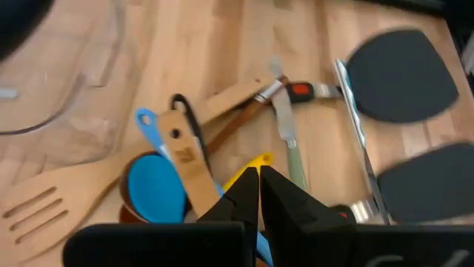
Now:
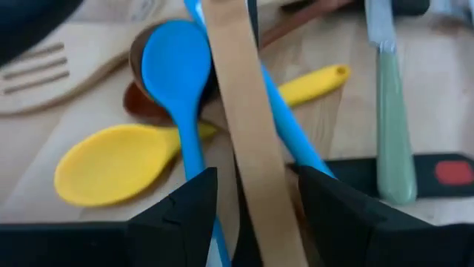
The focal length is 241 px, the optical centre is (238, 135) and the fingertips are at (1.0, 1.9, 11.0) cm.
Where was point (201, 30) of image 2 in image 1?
[170, 165]
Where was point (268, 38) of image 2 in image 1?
[213, 147]
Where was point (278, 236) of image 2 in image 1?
out of view
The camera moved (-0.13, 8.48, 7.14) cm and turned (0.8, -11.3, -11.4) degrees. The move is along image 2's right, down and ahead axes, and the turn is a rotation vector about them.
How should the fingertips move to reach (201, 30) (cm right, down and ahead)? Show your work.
Match in image 1: (170, 165)
Lens distortion: small
Without the rotation = (170, 165) rotated by (-0.8, 11.3, 11.4) degrees = (214, 158)
Shift in y = 158 − 30 = 128 px
Pixels from centre = 158 − 135 = 23 px
Depth = (focal length × move down − pixels from centre × move ahead) ÷ shift = (241 × 8.48 − 23 × 7.14) ÷ 128 = (2043.68 − 164.22) ÷ 128 = 1879.46 ÷ 128 = 14.7 cm
Right of the camera = (x − centre x) × depth ÷ focal length = (201 − 238) × 14.7 ÷ 241 = -2.3 cm
Down from the camera = (y − centre y) × depth ÷ focal length = (30 − 135) × 14.7 ÷ 241 = -6.4 cm
From the fingertips = (right, down, depth) − fingertips = (-2.3, -6.4, 14.7) − (1.0, 1.9, 11.0) = (-3.3, -8.3, 3.7) cm
Between the fingers? no
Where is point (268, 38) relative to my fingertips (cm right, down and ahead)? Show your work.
Match in image 1: (213, 147)
Lens distortion: small
Without the rotation = (213, 147) rotated by (-0.8, 11.3, 11.4) degrees = (258, 150)
Shift in y = 150 − 38 = 112 px
Pixels from centre = 150 − 135 = 15 px
Depth = (focal length × move down − pixels from centre × move ahead) ÷ shift = (241 × 8.48 − 15 × 7.14) ÷ 112 = (2043.68 − 107.1) ÷ 112 = 1936.58 ÷ 112 = 17.3 cm
Right of the camera = (x − centre x) × depth ÷ focal length = (268 − 238) × 17.3 ÷ 241 = 2.2 cm
Down from the camera = (y − centre y) × depth ÷ focal length = (38 − 135) × 17.3 ÷ 241 = -7.0 cm
From the fingertips = (right, down, depth) − fingertips = (2.2, -7.0, 17.3) − (1.0, 1.9, 11.0) = (1.2, -8.9, 6.3) cm
Between the fingers? no
